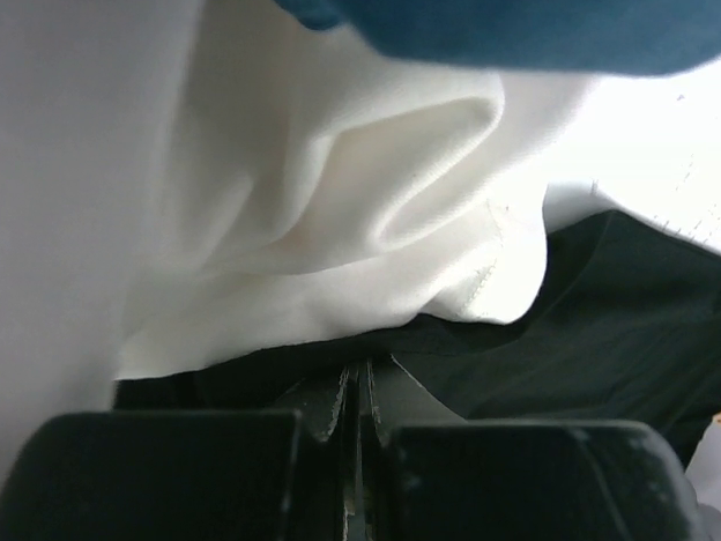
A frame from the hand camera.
- Roughly how far is pixel x=470, y=280 from pixel x=510, y=170 in the actual scene? Use metres. Roughly is fine. Just the number.
= 0.05
- Which is at less depth: pixel x=618, y=192 or pixel x=389, y=346?
= pixel x=389, y=346
- What is the distance between the camera and pixel x=695, y=148? Use metres. Roughly is fine. Just the number.
= 0.17
- Find the real distance, not the image one, between pixel x=645, y=261 and pixel x=520, y=323. Use metres. Roughly is fine. Just the number.
= 0.08
- What's the range from the camera to pixel x=510, y=170? Use metres. Roughly is fine. Just the number.
= 0.10
- the camera and pixel x=520, y=323 less than 0.36 m apart? Yes or no?
= Yes.
- Can you see whether pixel x=470, y=280 or pixel x=645, y=261 is farther from the camera?
= pixel x=645, y=261
